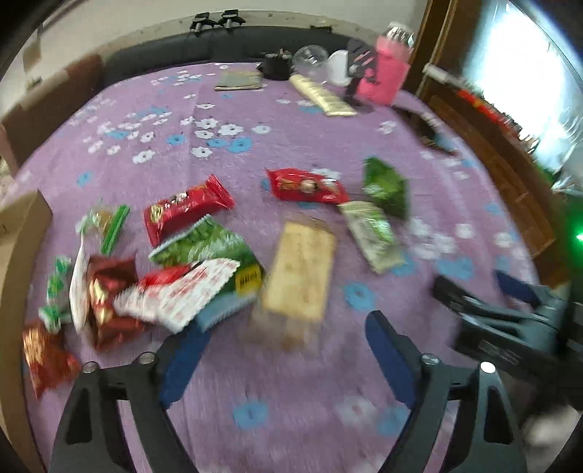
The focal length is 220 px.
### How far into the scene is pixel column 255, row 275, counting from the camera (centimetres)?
That's 12.5 centimetres.

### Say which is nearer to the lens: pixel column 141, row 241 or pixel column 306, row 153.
Pixel column 141, row 241, I think.

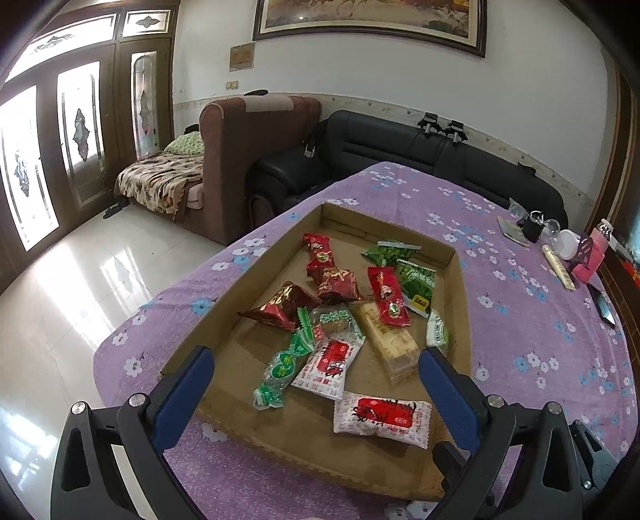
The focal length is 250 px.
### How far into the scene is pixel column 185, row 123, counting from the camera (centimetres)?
That's 226.8 centimetres.

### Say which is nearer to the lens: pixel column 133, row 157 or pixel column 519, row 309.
Pixel column 519, row 309, I think.

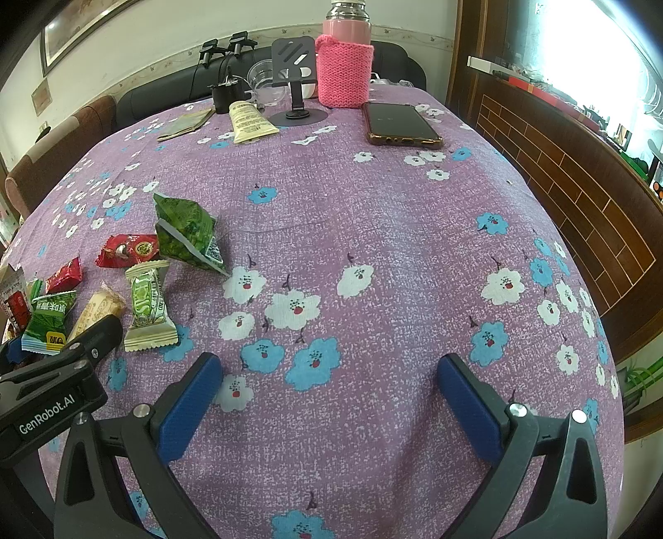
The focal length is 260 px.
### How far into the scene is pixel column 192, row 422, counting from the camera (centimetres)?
That's 7.3 centimetres.

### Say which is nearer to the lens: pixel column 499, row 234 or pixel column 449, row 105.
Pixel column 499, row 234, I think.

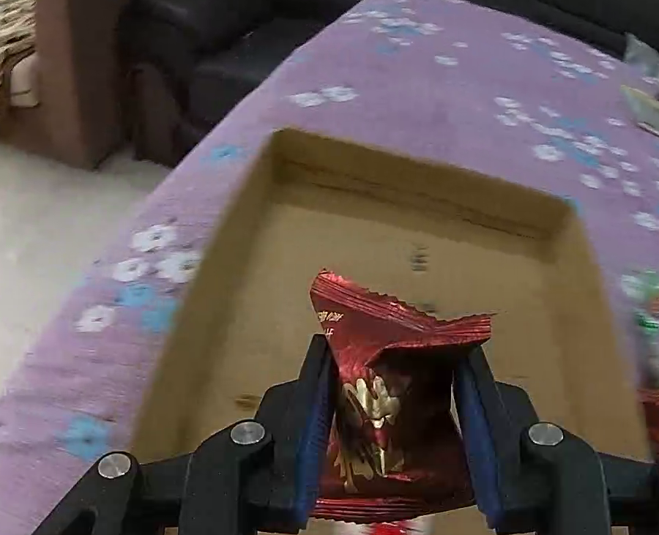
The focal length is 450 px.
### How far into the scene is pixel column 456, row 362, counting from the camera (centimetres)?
That's 10.3 centimetres.

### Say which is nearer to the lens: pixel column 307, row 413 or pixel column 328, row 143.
Pixel column 307, row 413, I think.

